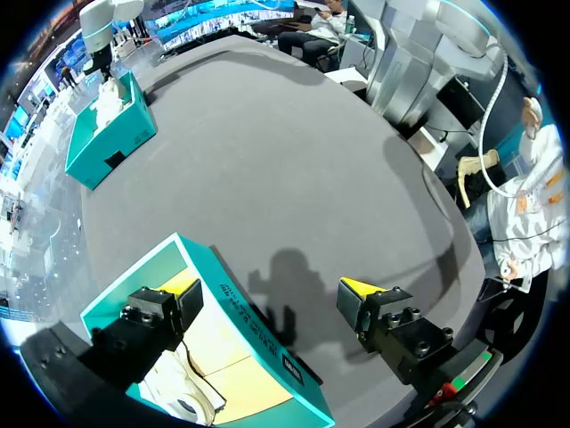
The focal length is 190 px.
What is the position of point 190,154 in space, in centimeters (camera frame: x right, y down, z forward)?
(-22.2, -14.7, 41.6)

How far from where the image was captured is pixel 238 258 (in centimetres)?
34.5

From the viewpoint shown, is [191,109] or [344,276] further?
[191,109]

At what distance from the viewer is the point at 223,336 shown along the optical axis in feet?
0.952

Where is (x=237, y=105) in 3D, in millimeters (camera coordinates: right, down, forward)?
(-122, -312, 473)

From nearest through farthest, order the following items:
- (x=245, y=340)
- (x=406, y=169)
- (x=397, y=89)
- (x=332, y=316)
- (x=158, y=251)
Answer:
(x=245, y=340) → (x=158, y=251) → (x=332, y=316) → (x=406, y=169) → (x=397, y=89)

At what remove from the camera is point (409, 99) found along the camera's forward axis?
0.570 metres

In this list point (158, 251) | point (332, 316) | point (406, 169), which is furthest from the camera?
point (406, 169)

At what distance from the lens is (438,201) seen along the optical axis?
398mm

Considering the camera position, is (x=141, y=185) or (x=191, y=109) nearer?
(x=141, y=185)

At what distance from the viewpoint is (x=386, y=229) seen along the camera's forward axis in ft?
1.213

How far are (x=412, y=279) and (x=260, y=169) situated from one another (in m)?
0.433

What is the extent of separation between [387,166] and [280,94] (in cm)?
37.2

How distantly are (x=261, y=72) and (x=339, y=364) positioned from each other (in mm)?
872

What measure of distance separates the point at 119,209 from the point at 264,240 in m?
0.397

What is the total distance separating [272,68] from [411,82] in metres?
0.569

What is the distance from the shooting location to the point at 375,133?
1.494ft

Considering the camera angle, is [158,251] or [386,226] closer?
[158,251]

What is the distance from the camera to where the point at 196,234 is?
14.01 inches

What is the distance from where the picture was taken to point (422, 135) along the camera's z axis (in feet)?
2.499

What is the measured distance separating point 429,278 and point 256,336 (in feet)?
1.373

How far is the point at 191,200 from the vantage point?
0.379m

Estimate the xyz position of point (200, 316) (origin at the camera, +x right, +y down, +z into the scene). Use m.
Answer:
(-0.151, 0.196, 0.301)
